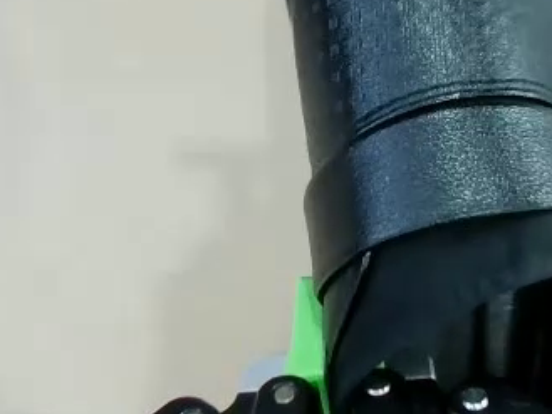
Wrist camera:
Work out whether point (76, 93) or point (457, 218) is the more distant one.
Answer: Point (76, 93) sits farther back.
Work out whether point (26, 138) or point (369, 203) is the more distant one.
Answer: Point (26, 138) sits farther back.
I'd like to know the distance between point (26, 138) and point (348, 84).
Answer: 28.5 centimetres or so.
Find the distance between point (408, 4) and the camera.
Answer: 10.9 centimetres from the camera.
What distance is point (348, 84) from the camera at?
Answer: Somewhere near 11.4 centimetres.
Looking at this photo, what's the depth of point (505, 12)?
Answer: That's 10.7 centimetres.
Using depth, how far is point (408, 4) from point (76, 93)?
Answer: Around 28.1 centimetres, point to point.
